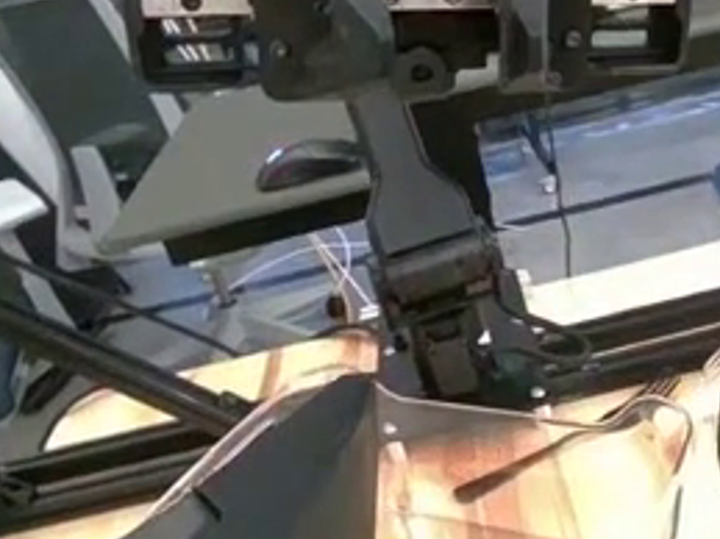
Would you say point 232,248 or point 599,118 is farther from the camera? Use a full sentence.
In terms of distance to the camera, between point 232,248 and point 599,118 the larger belongs to point 599,118.
Point 120,237 — depth? Answer in mm. Use a full sentence.
The camera sees point 120,237 at a depth of 1070 millimetres.
How much more depth does point 109,134 have than point 309,512? Answer in mm. Use a full sentence.
Relative to point 309,512, point 109,134 is further back by 2151 millimetres.
